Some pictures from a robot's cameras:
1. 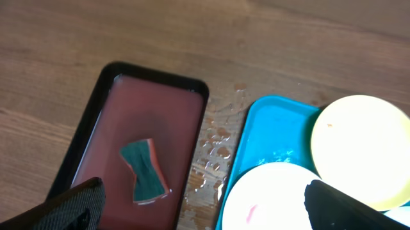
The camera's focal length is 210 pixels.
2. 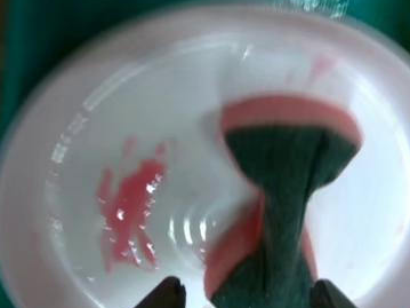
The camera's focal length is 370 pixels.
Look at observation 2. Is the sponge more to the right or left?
Right.
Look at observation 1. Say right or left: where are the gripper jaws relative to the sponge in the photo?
Right.
